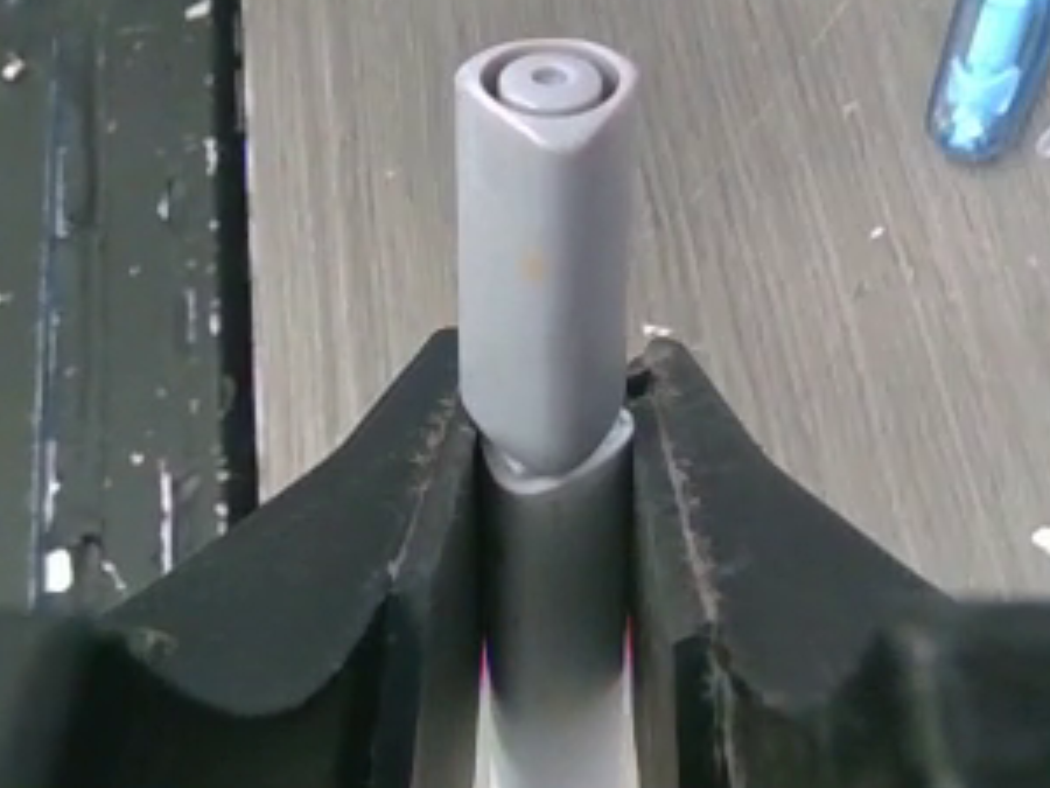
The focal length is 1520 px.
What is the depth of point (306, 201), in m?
0.431
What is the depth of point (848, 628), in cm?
7.8
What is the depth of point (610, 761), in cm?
12.9
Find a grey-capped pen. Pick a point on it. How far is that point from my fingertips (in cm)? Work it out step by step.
Where the fingertips would meet: pixel (549, 370), depth ≈ 14.9 cm
Grey-capped pen: pixel (544, 222), depth ≈ 10.0 cm
Forward = object depth − fingertip depth = 10.0 − 14.9 = -4.9 cm
Right of the fingertips ≈ 0.1 cm
Down from the fingertips ≈ -1.6 cm
Distance = √(forward² + right² + down²) = √((-4.9)² + 0.1² + (-1.6)²) = 5.2 cm
